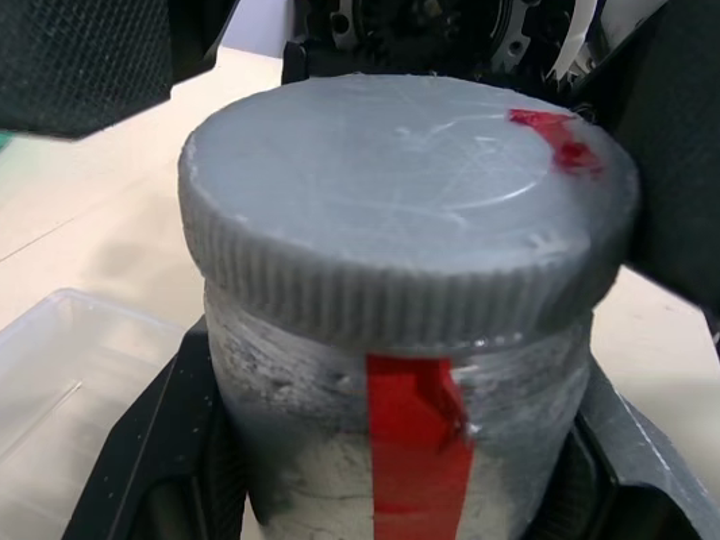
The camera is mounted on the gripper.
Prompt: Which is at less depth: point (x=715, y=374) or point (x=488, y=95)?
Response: Point (x=488, y=95) is nearer the lens.

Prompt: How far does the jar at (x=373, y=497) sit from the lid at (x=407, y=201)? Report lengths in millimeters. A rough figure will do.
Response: They're about 33 mm apart.

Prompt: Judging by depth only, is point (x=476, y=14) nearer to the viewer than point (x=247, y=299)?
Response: No

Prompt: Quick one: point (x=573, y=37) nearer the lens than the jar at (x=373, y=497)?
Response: No

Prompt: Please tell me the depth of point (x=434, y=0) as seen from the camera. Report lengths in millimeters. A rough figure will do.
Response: I'd say 121 mm.

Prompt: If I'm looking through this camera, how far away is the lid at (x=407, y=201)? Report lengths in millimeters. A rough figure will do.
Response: 54 mm or so.

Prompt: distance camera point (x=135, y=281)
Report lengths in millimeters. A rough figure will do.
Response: Looks like 287 mm.

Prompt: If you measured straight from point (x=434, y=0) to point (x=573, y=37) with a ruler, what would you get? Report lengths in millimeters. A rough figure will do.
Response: Just about 32 mm.

